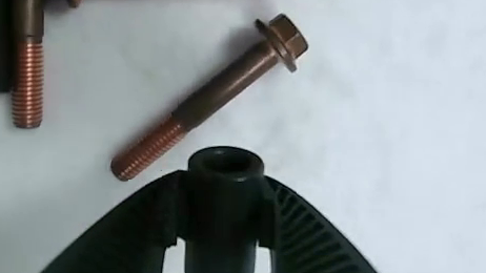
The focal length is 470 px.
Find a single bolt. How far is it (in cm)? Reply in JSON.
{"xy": [209, 93], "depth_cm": 15.9}
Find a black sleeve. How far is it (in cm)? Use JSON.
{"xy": [221, 252], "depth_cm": 12.3}
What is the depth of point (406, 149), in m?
0.176
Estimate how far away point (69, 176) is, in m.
0.173
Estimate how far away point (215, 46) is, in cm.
16.9
